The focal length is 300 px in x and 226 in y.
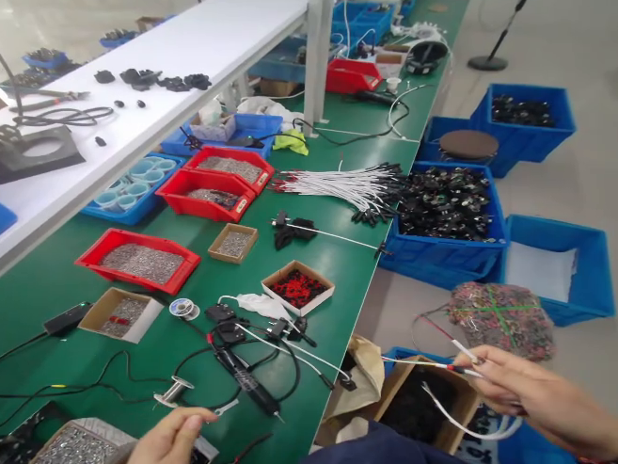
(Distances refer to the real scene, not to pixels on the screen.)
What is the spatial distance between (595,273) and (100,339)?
2.059 meters

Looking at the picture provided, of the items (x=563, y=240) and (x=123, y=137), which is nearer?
(x=123, y=137)

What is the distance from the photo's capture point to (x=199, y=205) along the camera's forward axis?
89.4 cm

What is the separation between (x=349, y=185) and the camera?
1.063m

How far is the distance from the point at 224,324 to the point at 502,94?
236.5cm

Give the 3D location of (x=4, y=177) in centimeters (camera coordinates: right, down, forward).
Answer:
(-39.2, -9.3, 37.0)

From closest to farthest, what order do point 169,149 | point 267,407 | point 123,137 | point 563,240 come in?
point 123,137, point 267,407, point 169,149, point 563,240

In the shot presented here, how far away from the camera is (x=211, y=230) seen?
3.037 ft

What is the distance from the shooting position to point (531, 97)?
211.9cm

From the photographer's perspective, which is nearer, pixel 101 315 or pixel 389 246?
pixel 101 315

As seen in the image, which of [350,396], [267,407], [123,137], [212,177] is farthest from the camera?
[212,177]

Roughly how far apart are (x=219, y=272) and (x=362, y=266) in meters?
0.406

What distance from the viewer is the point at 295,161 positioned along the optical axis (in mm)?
1230

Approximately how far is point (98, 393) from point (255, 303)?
43.3 centimetres

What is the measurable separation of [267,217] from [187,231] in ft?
0.847

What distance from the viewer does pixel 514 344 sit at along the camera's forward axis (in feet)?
3.176

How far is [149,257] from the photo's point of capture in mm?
780

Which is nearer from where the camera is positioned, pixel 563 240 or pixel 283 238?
pixel 283 238

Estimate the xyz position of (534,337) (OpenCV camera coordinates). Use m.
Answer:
(0.718, 0.452, 0.986)

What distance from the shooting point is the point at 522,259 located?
1808mm

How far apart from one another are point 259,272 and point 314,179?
1.579 ft

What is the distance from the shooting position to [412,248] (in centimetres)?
131.6

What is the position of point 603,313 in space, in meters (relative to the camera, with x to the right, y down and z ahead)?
(1.252, 0.478, 1.367)
